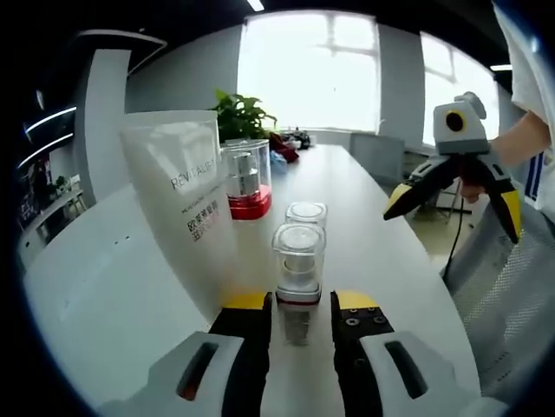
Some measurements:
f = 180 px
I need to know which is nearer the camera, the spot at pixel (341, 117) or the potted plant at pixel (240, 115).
the potted plant at pixel (240, 115)
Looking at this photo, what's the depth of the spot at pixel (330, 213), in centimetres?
~38.7 cm
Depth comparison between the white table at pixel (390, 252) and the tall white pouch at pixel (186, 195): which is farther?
the white table
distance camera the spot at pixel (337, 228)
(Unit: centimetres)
~33.3 cm
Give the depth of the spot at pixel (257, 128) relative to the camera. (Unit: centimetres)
~78.3 cm
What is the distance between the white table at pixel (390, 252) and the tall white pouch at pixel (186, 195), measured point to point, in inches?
~11.5 in
